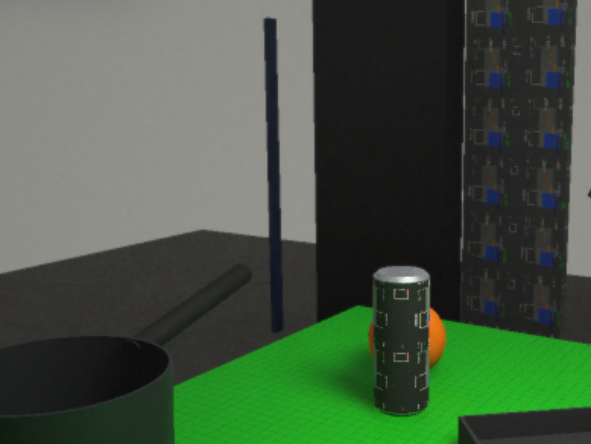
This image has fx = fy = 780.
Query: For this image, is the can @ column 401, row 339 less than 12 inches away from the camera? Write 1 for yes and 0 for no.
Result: 0
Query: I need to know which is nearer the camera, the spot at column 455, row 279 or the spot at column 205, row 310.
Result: spot at column 205, row 310
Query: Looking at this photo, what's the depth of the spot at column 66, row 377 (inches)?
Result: 27.0
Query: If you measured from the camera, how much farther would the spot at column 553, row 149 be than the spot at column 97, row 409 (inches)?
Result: 61.3
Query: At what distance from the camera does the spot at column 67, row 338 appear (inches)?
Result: 26.9
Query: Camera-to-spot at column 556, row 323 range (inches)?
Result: 85.0
